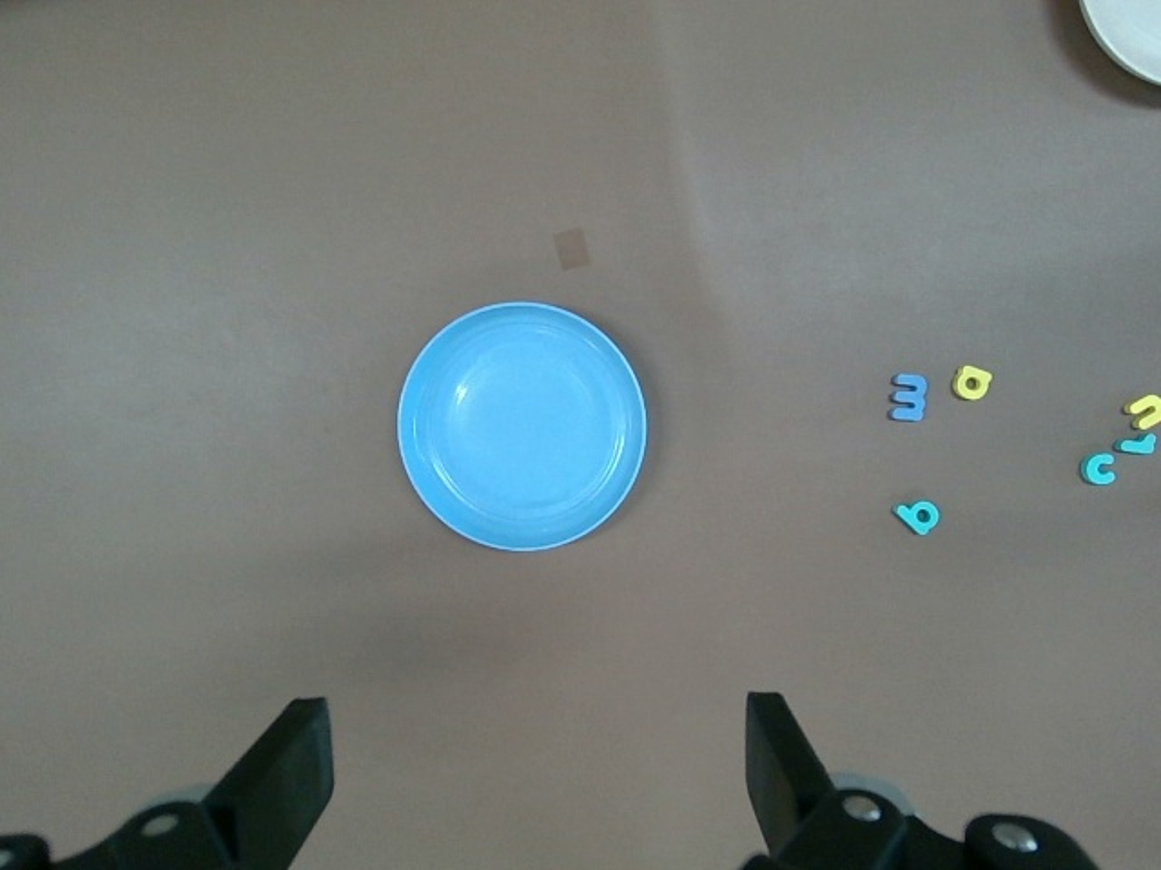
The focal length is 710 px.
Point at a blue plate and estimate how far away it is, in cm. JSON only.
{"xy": [521, 403], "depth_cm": 57.0}
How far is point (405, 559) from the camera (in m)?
0.59
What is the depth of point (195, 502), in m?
0.60
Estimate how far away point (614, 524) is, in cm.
58.3
